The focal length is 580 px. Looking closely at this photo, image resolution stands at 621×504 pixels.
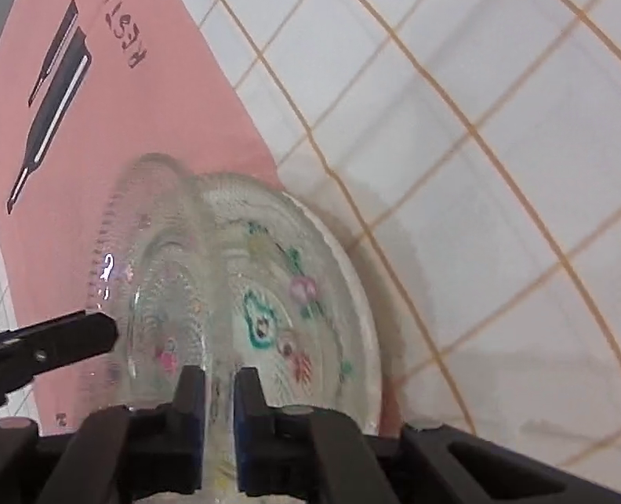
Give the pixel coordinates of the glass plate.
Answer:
(237, 279)

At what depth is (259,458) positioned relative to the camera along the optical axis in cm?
9.2

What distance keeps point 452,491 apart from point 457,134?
124 mm

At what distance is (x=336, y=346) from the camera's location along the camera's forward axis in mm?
189

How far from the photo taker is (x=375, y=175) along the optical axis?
19.4cm

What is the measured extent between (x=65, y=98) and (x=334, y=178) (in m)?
0.250

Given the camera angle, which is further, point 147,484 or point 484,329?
point 484,329

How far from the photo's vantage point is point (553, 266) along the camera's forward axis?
15.2 centimetres

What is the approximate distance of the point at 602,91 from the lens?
0.142m

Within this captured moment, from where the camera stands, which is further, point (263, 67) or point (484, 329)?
point (263, 67)

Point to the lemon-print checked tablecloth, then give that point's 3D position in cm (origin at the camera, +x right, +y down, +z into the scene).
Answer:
[542, 44], at (6.8, -5.8, 15.3)

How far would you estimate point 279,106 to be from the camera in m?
0.226

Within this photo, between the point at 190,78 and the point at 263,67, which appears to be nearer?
the point at 263,67

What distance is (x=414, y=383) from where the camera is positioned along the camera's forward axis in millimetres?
180

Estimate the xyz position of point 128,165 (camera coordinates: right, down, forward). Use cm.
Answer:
(-9.5, -4.6, 29.9)

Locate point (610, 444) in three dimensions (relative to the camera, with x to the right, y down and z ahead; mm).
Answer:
(81, 50, 136)

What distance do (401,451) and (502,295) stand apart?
84mm

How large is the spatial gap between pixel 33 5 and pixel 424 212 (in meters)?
0.431

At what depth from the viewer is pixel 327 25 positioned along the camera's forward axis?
0.209 metres
